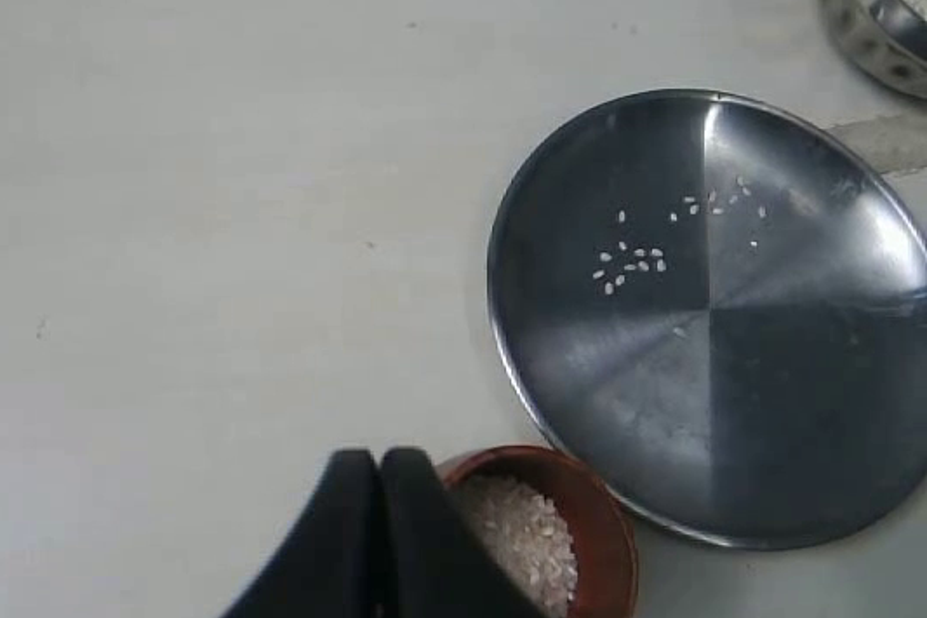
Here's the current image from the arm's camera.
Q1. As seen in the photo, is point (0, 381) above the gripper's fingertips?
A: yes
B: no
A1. A: yes

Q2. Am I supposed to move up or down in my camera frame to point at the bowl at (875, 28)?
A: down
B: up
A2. B: up

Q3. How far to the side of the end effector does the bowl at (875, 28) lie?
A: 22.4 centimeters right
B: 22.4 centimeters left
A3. A: 22.4 centimeters right

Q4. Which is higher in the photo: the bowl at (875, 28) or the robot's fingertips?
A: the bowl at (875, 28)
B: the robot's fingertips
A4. A: the bowl at (875, 28)

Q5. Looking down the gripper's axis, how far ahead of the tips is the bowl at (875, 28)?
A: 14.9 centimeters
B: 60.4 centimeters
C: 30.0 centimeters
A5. C: 30.0 centimeters

